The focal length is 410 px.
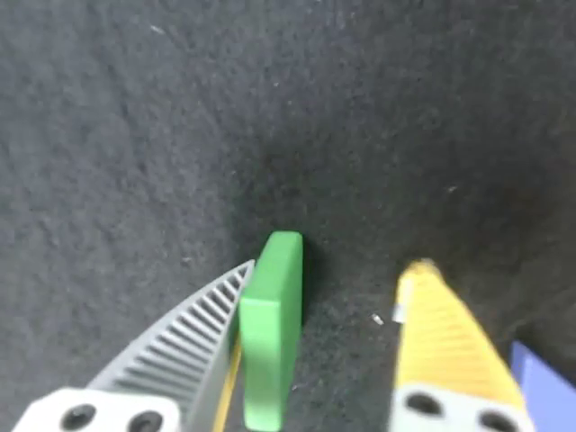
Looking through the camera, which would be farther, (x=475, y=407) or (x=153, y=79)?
(x=153, y=79)

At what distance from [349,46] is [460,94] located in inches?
1.06

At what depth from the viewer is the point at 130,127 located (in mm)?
97

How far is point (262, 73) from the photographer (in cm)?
9.2

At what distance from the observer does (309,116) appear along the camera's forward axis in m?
0.10

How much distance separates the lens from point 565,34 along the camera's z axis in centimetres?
8.7

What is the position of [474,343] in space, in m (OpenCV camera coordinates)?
(0.042, 0.029, 0.089)

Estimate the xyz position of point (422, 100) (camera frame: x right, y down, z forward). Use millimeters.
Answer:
(33, -25, 93)

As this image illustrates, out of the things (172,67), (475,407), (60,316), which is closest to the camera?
(475,407)

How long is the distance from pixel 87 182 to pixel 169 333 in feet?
0.14

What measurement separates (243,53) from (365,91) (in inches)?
1.13

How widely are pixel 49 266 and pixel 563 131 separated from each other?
133 mm

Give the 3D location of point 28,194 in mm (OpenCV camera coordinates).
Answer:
(-64, -4, 105)

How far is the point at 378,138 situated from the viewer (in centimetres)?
9.6

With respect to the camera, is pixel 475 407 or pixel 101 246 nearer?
pixel 475 407

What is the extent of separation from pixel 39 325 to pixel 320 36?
0.11 m

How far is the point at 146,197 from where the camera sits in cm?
10.3

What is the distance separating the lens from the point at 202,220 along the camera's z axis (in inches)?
4.12

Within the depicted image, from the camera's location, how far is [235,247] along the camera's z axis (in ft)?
0.35

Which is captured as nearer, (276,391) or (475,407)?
(475,407)

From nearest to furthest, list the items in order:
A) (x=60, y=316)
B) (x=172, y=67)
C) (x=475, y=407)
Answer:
(x=475, y=407) < (x=172, y=67) < (x=60, y=316)

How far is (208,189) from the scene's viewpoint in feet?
0.33

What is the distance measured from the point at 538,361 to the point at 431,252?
46 mm
